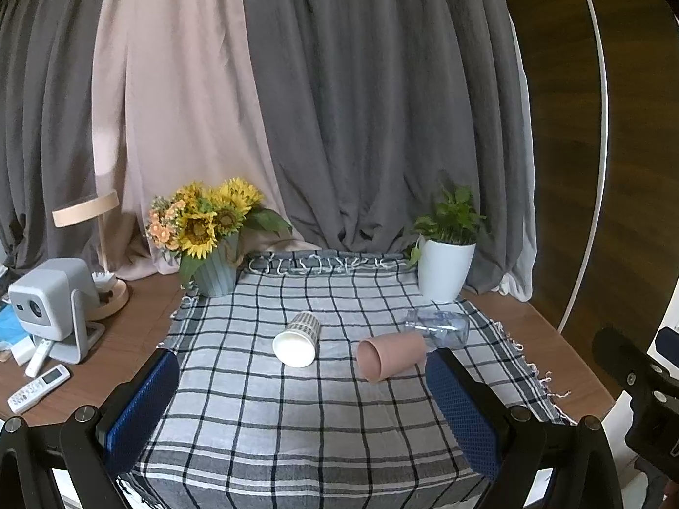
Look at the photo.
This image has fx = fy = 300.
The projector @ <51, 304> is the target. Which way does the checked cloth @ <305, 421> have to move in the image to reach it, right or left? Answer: left
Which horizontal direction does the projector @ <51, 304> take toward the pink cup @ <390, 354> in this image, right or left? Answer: right
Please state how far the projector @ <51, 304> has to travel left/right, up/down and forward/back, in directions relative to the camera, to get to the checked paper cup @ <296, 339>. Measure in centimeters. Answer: right: 44.2 / down: 5.0 / forward: 8.4
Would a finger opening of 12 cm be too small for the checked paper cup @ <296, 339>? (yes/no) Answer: No
